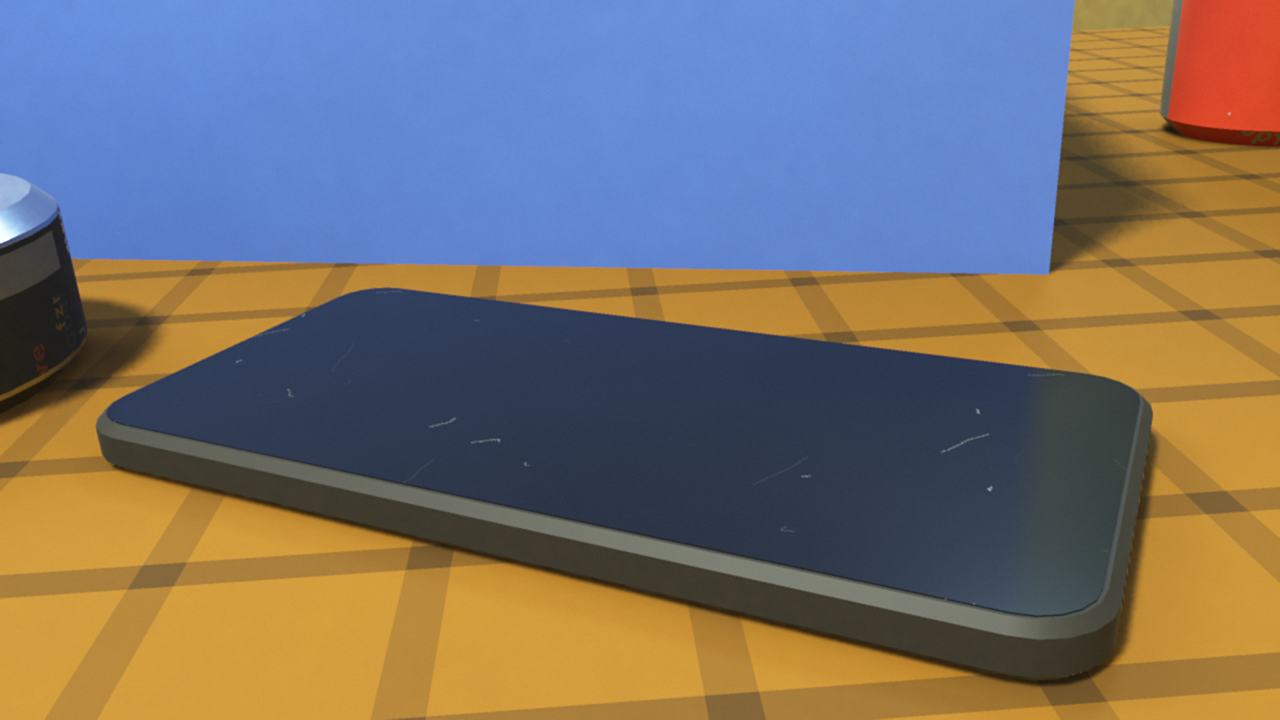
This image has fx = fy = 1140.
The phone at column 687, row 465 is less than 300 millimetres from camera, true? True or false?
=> true
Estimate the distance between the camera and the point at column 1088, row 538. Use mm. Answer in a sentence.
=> The distance between the lens and the point at column 1088, row 538 is 138 millimetres.
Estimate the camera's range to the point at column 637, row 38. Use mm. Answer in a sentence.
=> From the lens, the point at column 637, row 38 is about 257 millimetres away.
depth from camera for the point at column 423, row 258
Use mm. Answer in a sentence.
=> The point at column 423, row 258 lies at roughly 287 millimetres from the camera.
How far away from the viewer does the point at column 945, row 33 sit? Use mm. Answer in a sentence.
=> The point at column 945, row 33 lies at roughly 245 millimetres from the camera.
